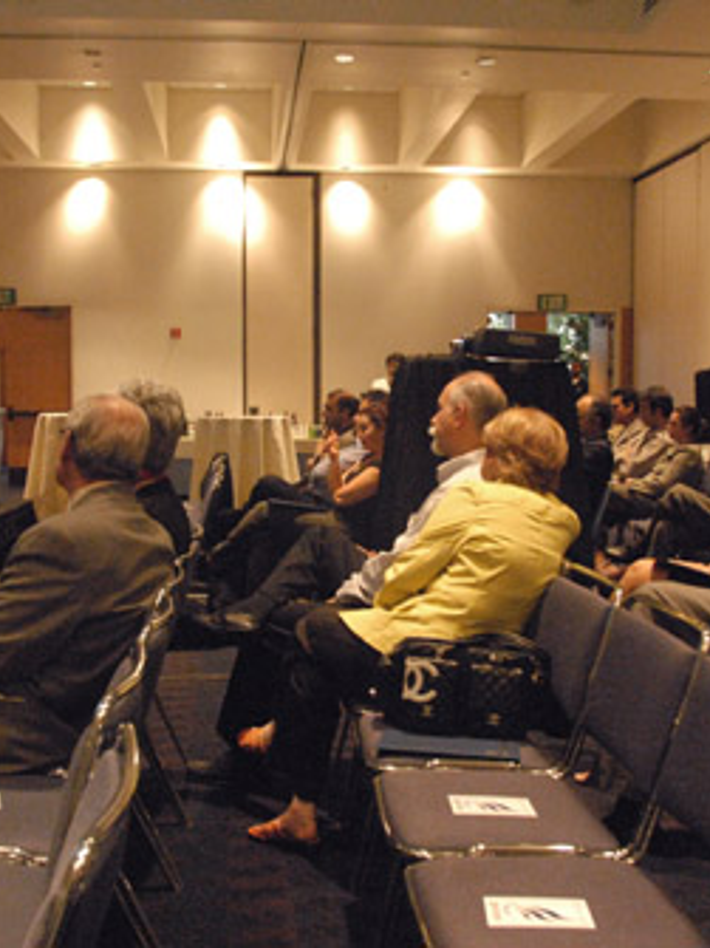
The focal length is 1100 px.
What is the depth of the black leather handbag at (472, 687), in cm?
253.9
